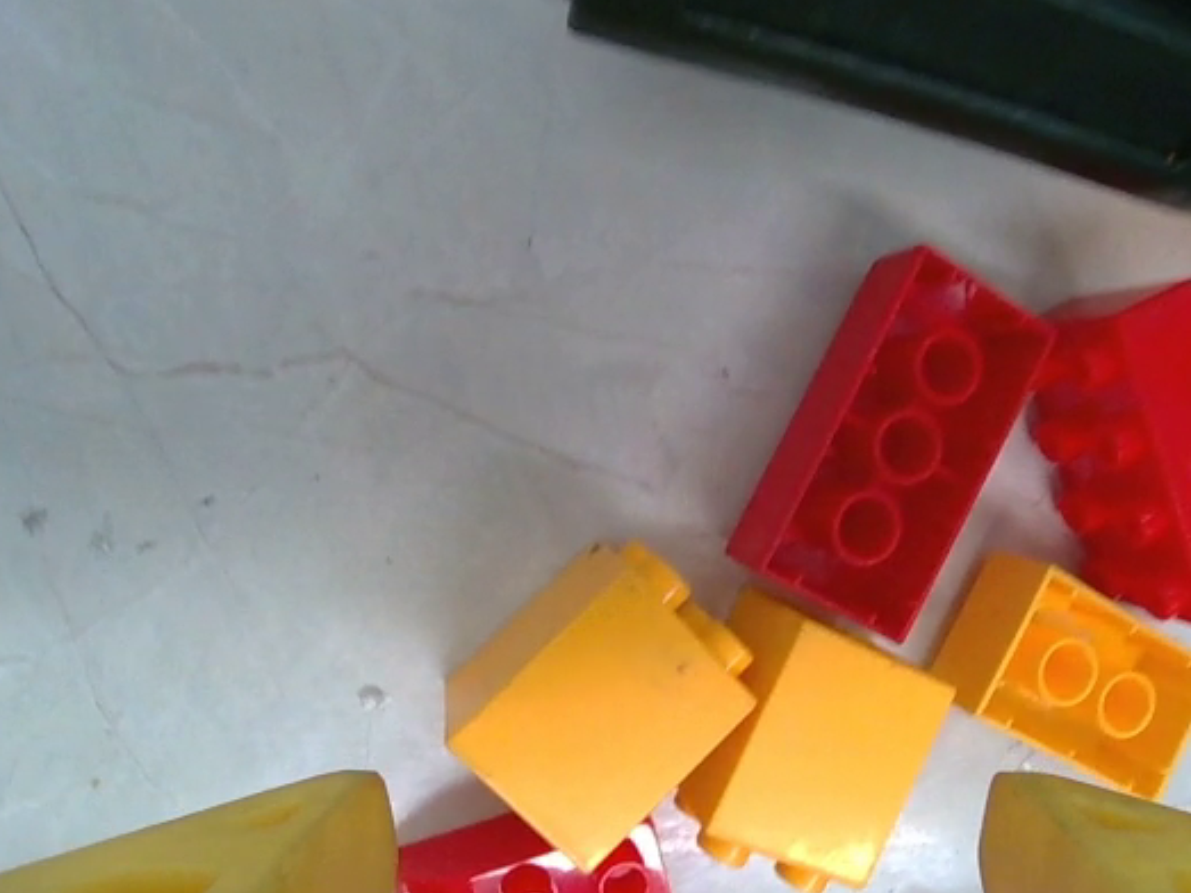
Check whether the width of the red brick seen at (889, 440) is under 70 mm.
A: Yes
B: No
A: Yes
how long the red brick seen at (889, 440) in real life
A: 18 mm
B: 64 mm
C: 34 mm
B: 64 mm
